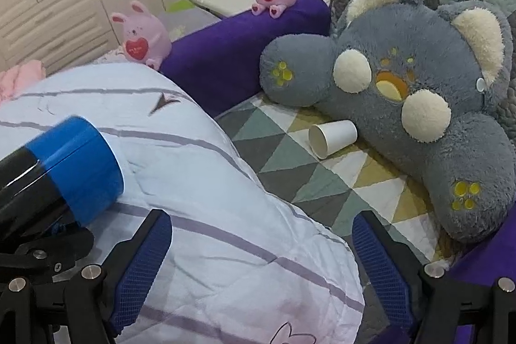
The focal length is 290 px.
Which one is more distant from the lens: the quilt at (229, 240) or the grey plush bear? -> the grey plush bear
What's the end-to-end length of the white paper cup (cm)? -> about 10.7 cm
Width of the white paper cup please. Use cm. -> about 6.3 cm
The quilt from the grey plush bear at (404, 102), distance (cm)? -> about 43.0 cm
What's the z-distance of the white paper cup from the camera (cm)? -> about 55.7 cm
